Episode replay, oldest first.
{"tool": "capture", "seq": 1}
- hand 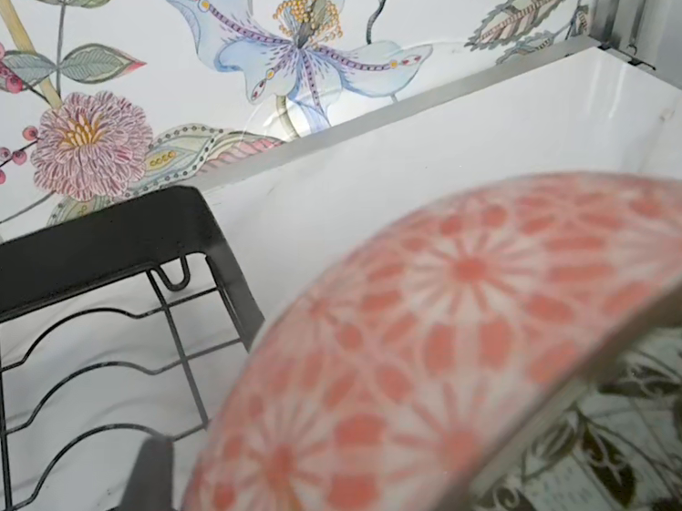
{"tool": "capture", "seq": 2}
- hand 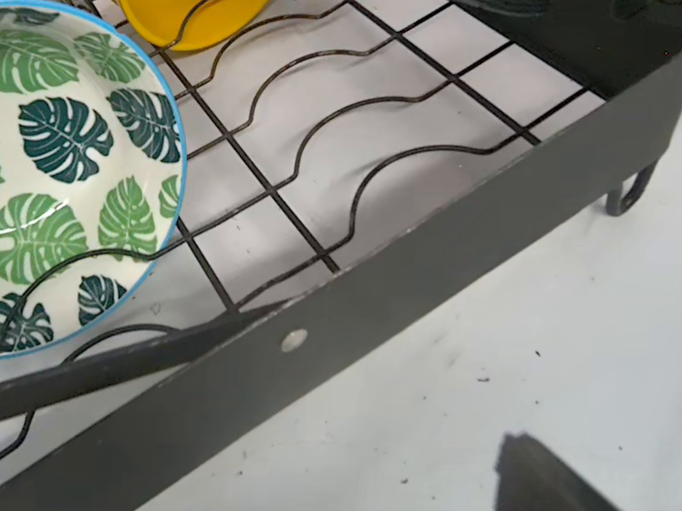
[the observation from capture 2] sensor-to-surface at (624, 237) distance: 249 millimeters
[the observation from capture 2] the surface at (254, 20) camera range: 298 millimeters
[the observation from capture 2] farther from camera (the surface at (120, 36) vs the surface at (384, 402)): the surface at (384, 402)
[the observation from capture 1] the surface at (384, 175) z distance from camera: 442 millimeters
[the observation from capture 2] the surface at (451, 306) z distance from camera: 237 millimeters
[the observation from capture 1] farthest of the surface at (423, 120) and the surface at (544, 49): the surface at (544, 49)
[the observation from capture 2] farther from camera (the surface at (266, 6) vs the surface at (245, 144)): the surface at (266, 6)
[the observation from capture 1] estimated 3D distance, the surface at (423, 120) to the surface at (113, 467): 321 millimeters
